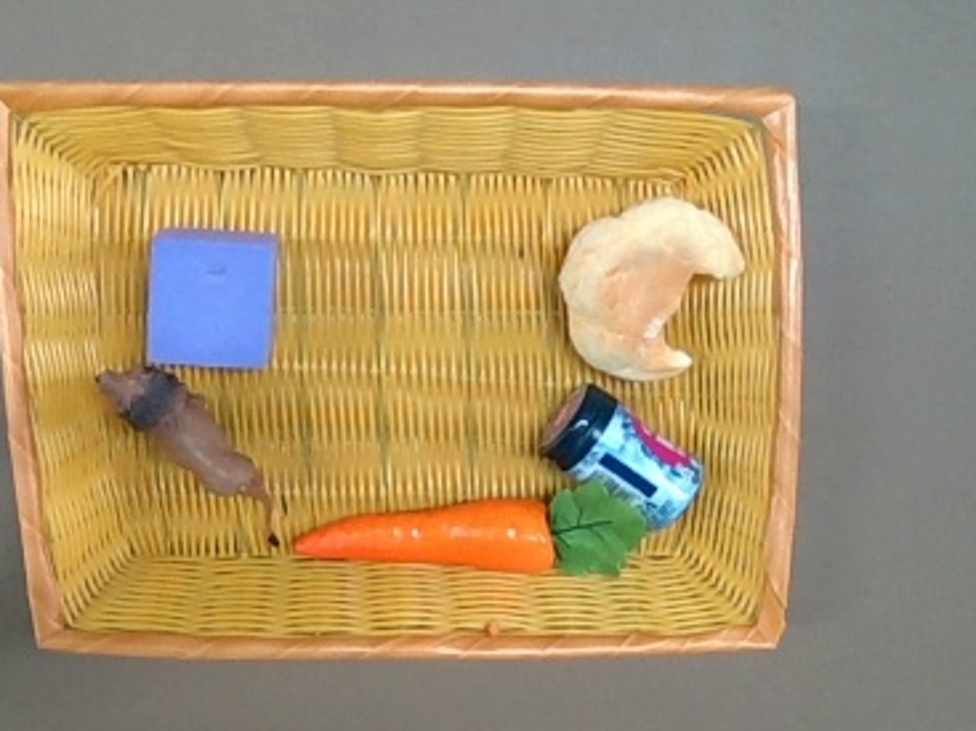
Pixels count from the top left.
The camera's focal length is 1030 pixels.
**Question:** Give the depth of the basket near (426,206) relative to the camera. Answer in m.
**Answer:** approximately 0.549 m

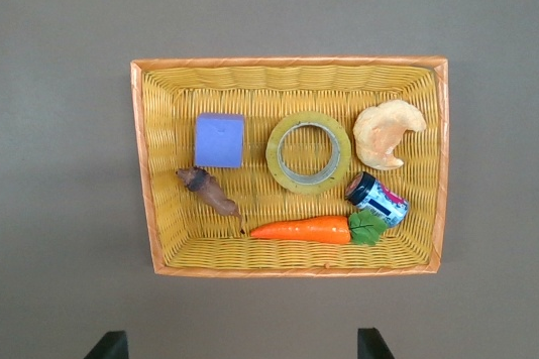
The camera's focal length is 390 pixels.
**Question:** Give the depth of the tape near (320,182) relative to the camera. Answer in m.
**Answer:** approximately 0.521 m

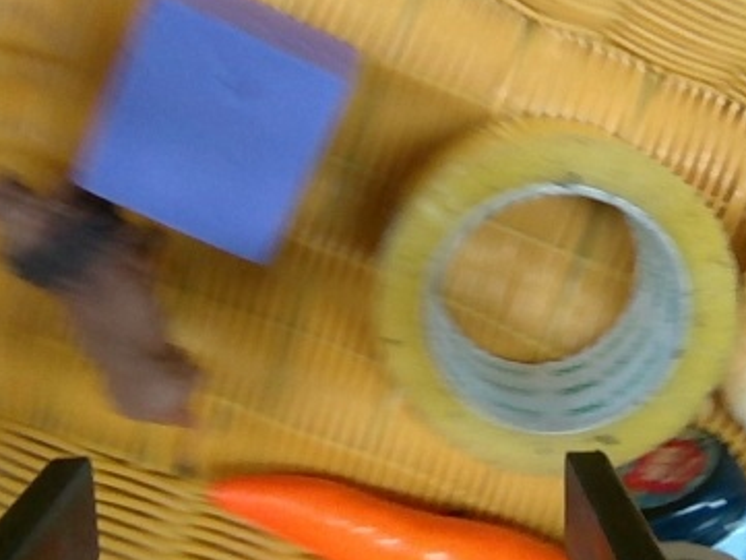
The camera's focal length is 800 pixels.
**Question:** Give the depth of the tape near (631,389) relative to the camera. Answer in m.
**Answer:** approximately 0.255 m

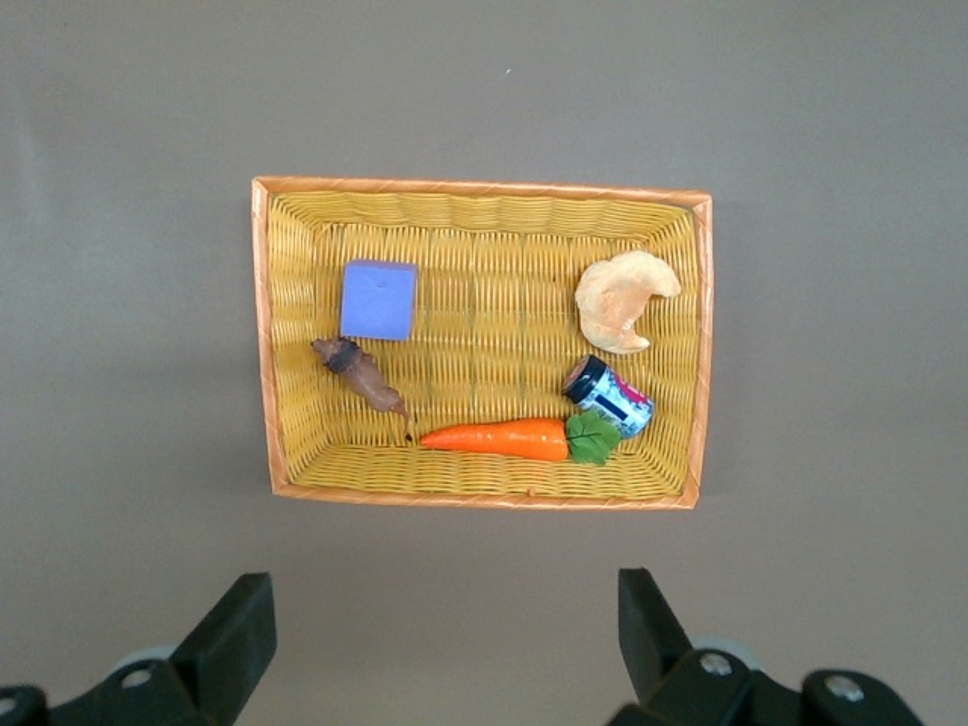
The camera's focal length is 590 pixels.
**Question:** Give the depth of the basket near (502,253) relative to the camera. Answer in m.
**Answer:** approximately 0.551 m

